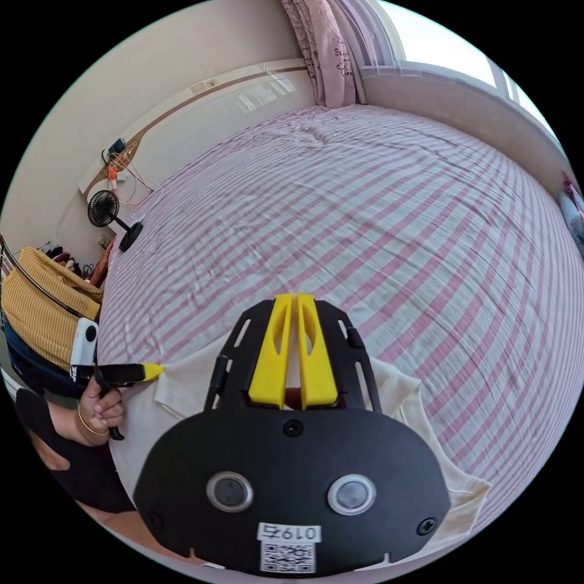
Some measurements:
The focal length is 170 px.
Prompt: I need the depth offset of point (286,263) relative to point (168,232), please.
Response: -224 mm

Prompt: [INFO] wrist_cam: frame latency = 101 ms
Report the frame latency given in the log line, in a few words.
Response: 101 ms

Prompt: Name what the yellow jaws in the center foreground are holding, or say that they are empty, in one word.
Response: Empty

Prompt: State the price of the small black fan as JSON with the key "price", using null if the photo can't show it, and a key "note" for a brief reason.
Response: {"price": null, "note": "The price can't be told from the photo."}

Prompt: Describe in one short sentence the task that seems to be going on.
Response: Someone seems to be arranging or folding a white garment on a bed using hand-held grippers.

